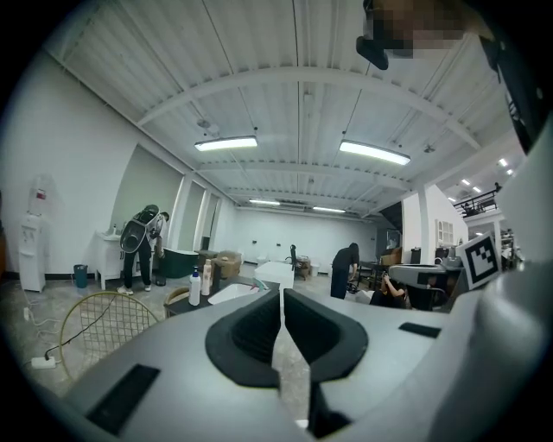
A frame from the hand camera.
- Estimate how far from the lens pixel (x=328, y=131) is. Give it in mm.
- 1677 millimetres
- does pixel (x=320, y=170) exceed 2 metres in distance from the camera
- yes
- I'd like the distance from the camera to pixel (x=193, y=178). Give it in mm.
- 3206 millimetres
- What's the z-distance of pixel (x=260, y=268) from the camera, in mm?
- 2591 millimetres
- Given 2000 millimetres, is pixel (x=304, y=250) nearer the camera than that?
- no
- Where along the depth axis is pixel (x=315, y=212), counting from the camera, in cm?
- 500.1 centimetres
